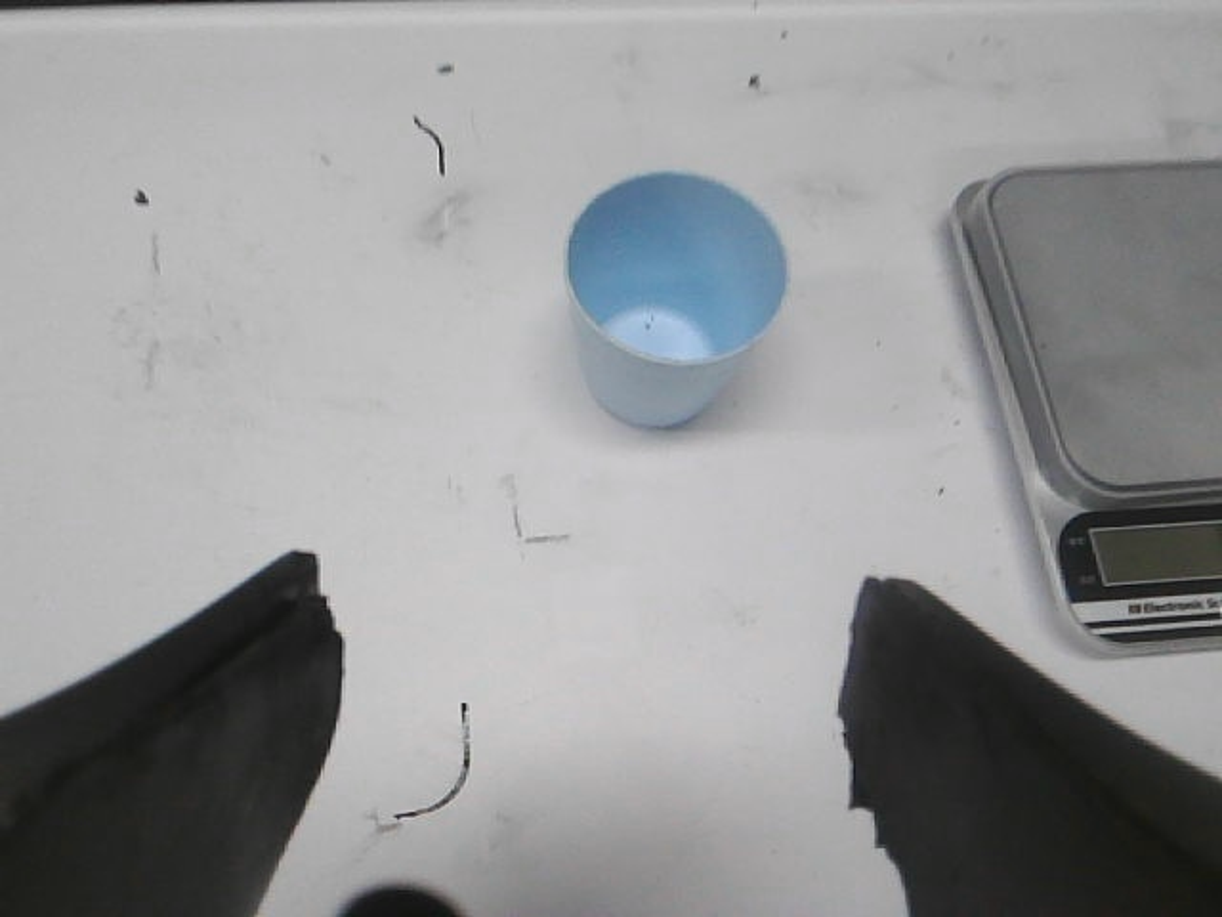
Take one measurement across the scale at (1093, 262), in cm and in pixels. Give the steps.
Real size ≈ 19.0 cm
Opposite edges: (1086, 167), (1086, 633)
Size in pixels = 633 - 167 = 466 px
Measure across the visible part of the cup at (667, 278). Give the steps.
Real size ≈ 9.3 cm
Opposite edges: (588, 389), (732, 189)
Size in pixels = √((732 - 588)² + (389 - 189)²) = 246 px
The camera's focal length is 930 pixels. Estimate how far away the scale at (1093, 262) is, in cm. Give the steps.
Distance from the camera = focal length × real size / size in pixels = 930 × 19.0 / 466 = 37.9 cm
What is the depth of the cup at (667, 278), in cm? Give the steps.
Distance from the camera = focal length × real size / size in pixels = 930 × 9.3 / 246 = 35.2 cm
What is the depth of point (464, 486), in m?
0.363
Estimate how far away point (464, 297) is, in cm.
39.5
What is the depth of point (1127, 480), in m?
0.342
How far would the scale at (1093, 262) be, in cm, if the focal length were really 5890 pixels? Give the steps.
Distance from the camera = focal length × real size / size in pixels = 5890 × 19.0 / 466 = 240.2 cm
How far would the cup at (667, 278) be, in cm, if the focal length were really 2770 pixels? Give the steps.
Distance from the camera = focal length × real size / size in pixels = 2770 × 9.3 / 246 = 104.7 cm
